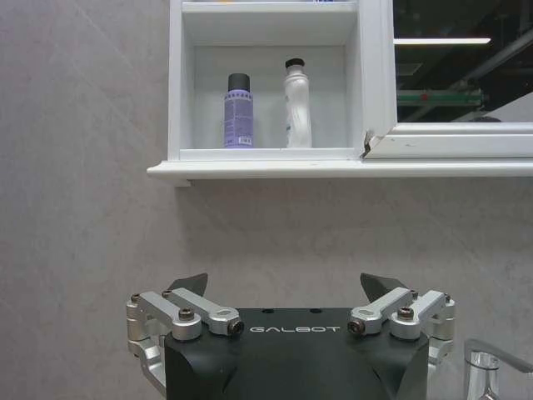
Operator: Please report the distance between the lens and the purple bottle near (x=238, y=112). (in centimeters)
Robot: 48.6 centimeters.
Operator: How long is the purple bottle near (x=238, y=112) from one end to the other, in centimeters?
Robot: 11.6 centimeters.
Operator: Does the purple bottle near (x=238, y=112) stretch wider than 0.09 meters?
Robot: No.
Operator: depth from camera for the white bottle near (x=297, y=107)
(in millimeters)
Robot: 498 millimeters.
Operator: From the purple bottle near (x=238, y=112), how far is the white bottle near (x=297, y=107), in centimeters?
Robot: 9.0 centimeters.
